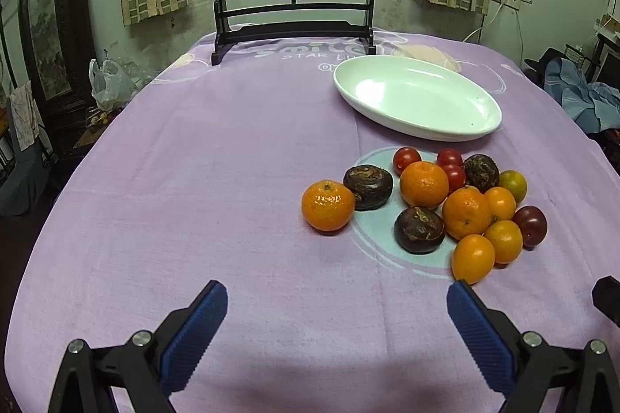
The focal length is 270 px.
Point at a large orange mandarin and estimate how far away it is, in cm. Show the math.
Pixel: (327, 202)
Opposite edges: (305, 191), (349, 219)
Apparent span = √((349 - 305)² + (219 - 191)²) = 52 px
Real span ≈ 4.1 cm
Distance = focal length · real span / apparent span = 270 · 4.1 / 52 = 21.3 cm
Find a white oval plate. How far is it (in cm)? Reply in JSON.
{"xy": [418, 98], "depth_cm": 38.0}
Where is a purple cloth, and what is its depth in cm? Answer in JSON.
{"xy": [337, 379], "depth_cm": 14.6}
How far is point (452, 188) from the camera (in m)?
0.244
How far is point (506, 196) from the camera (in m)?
0.218
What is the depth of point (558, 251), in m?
0.209
